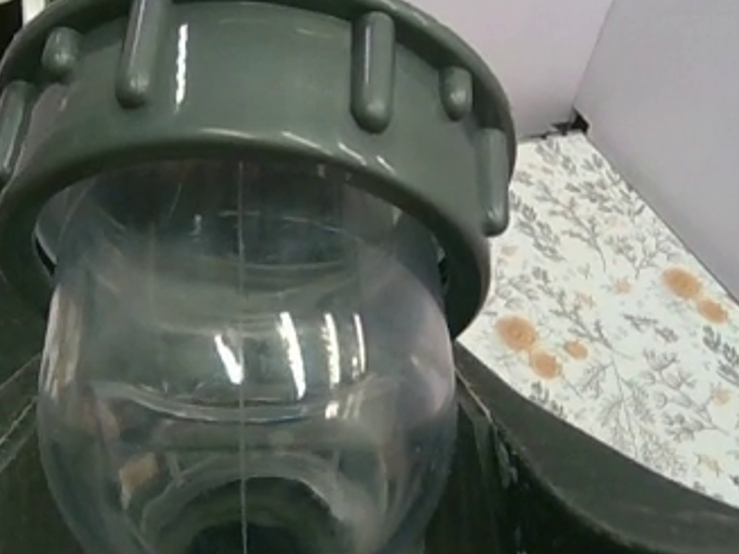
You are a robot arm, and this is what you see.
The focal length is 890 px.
1. Now find how far the surface at (611, 272) is from the surface at (588, 111).
approx 26 cm
2. What's the 3D distance the surface at (552, 408) to the surface at (353, 116)?
About 75 cm apart.
3. How far from the camera would you say the surface at (563, 353) is?
Close to 85 cm.
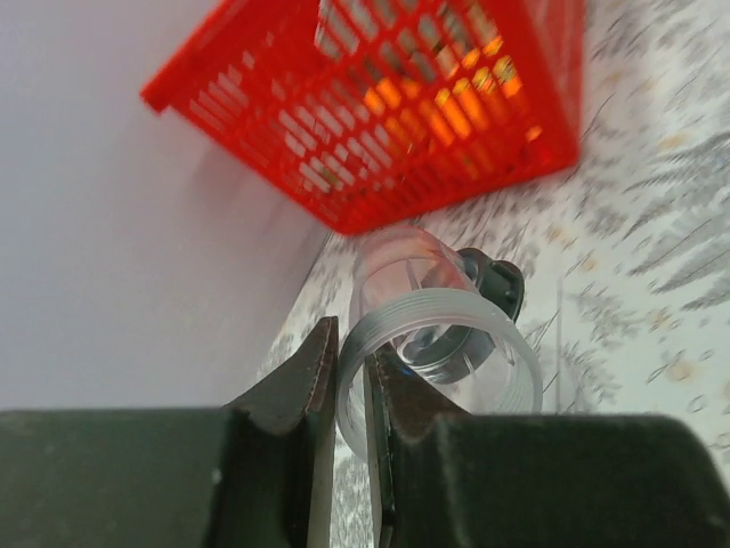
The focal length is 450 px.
4. Now find how far the surface at (434, 79) is from the surface at (574, 97).
approx 13 cm
5. What's the 3D distance the surface at (435, 233) to the surface at (706, 241)?
About 20 cm apart.
6. How far from the camera would you say the surface at (706, 241) is?
Close to 24 cm.
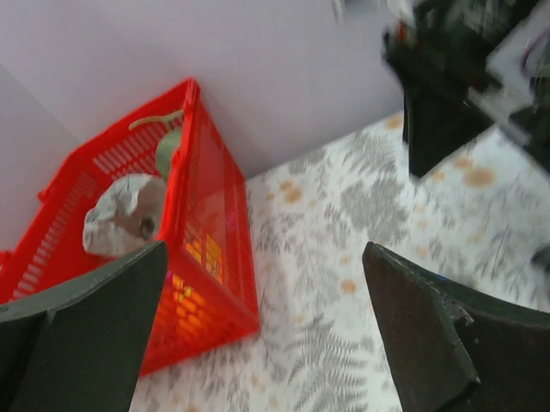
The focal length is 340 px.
7. Now find how far the surface at (479, 102) is from the surface at (485, 263).
approx 23 cm
8. What's the 3D distance the surface at (192, 65) to the surface at (429, 369)?
About 65 cm apart.
9. How far from the camera would you say the surface at (192, 65) is?
Close to 63 cm.
